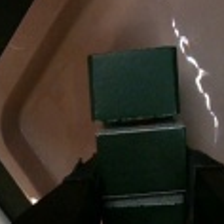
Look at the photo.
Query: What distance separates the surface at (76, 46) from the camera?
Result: 17.9 cm
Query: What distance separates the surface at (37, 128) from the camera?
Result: 18.6 cm
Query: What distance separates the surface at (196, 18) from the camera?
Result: 17.2 cm
